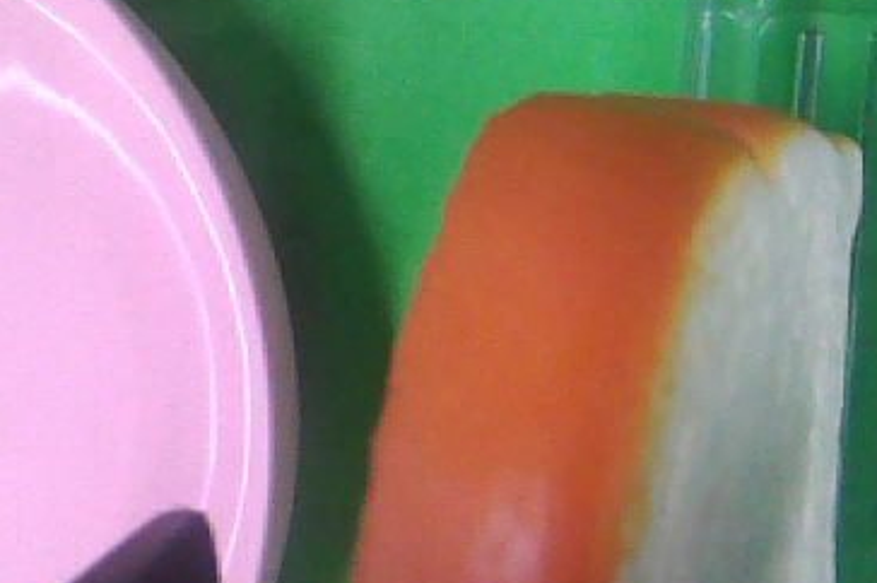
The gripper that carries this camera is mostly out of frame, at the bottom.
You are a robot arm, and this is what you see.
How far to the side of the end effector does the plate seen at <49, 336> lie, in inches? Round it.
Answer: Left: 4 inches.
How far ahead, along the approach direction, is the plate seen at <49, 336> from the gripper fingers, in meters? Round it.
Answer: 0.11 meters.
